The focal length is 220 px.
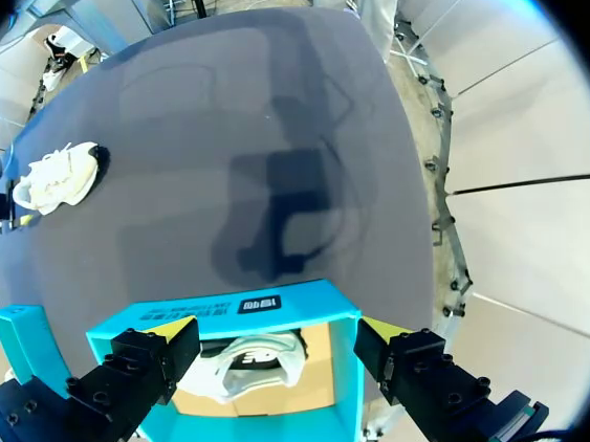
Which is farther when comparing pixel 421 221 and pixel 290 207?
pixel 421 221

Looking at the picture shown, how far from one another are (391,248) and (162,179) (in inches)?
16.56

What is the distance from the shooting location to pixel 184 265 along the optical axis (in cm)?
33.0

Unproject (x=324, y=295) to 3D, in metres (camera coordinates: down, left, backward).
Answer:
(0.098, -0.040, -0.279)

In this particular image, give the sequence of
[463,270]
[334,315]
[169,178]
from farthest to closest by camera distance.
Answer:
[463,270] > [169,178] > [334,315]

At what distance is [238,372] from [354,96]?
52.7 centimetres

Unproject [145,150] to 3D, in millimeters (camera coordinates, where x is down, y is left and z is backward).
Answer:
(-136, 271, -325)

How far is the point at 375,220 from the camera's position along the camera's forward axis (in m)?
0.370

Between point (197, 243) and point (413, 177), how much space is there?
1.346 feet

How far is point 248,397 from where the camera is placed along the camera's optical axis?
328 millimetres

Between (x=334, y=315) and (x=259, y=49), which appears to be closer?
(x=334, y=315)

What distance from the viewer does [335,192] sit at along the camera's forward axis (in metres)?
0.362

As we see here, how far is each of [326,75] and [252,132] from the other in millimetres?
195

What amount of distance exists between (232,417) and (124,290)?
1.152ft

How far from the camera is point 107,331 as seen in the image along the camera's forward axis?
0.188m

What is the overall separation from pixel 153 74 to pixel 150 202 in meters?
0.292

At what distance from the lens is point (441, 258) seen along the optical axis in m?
1.224

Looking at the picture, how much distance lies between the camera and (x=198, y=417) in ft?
1.006

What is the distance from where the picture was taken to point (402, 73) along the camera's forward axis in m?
1.254

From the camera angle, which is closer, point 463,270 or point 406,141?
point 406,141

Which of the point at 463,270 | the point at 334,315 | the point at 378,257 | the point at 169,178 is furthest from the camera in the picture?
the point at 463,270

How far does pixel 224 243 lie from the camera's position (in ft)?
1.112

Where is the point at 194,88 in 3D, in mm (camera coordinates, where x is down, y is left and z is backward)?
(-259, 185, -338)
